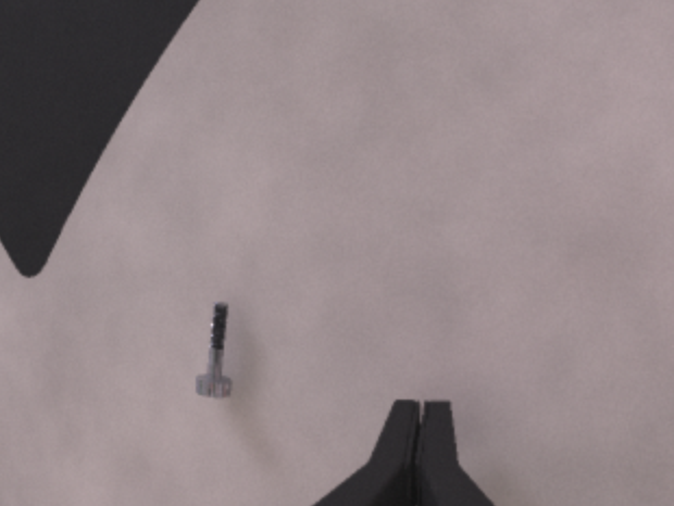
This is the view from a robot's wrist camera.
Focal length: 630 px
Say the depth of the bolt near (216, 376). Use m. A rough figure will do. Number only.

0.16

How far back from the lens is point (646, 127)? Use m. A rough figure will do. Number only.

0.12

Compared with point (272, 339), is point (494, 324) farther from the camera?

no

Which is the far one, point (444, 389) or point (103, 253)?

point (103, 253)

